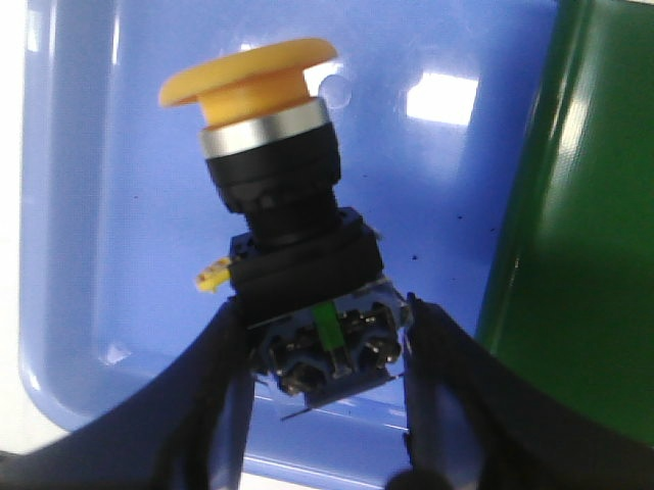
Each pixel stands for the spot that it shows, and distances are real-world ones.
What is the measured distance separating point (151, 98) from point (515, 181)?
17.2cm

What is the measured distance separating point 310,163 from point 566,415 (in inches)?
2.59

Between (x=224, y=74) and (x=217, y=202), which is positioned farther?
(x=217, y=202)

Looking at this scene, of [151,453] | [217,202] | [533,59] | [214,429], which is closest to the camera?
[151,453]

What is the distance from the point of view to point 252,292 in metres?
0.11

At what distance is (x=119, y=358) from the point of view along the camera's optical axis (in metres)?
0.29

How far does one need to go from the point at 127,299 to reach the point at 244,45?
15.1 centimetres

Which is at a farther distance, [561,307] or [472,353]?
[561,307]

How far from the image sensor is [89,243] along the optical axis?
26.6cm

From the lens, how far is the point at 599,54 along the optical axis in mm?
163

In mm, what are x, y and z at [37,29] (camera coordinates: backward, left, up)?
(-224, 129, 86)

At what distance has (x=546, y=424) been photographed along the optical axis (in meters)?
0.07

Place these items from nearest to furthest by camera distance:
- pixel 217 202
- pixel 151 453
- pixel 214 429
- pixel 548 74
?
pixel 151 453
pixel 214 429
pixel 548 74
pixel 217 202

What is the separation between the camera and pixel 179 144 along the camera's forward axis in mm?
250

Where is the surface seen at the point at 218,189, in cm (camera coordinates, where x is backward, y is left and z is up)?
(-11.3, 2.5, 0.7)

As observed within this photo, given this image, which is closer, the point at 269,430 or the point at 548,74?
the point at 548,74

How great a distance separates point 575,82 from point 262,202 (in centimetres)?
12.2

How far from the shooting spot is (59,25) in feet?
0.74

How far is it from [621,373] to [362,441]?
0.14 m

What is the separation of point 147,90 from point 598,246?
0.682 ft

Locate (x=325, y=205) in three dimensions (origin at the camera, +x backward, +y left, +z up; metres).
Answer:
(-0.113, 0.001, 0.004)

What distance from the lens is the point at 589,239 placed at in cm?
17.9

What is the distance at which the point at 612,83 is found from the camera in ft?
0.54
